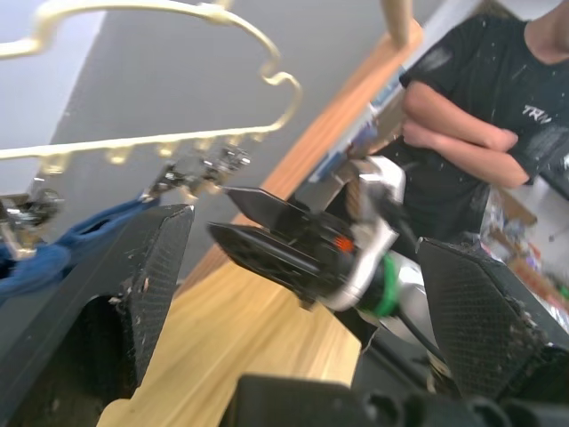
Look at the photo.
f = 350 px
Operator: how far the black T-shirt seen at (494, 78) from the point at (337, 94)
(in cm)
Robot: 59.4cm
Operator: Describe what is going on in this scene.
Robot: A robot arm with a black gripper reaches over a light wooden surface, near a pale hanger with metal clips that hold some blue fabric. A person in a dark T-shirt stands behind with folded arms. The view is tilted, and the black jaws of the camera's own gripper show in the foreground.
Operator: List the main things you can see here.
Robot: Robot gripper, clip hanger, blue fabric, wooden surface, person, black gripper jaws
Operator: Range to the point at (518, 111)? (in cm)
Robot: 90.6cm
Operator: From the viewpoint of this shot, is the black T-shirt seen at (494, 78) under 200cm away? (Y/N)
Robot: Y
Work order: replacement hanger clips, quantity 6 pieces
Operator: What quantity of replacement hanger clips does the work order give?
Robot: 6 pieces
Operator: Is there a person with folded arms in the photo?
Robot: Yes, someone in the background is standing with their arms folded.
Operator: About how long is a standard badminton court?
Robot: About 13.4 metres
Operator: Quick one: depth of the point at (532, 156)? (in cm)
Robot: 91.0cm
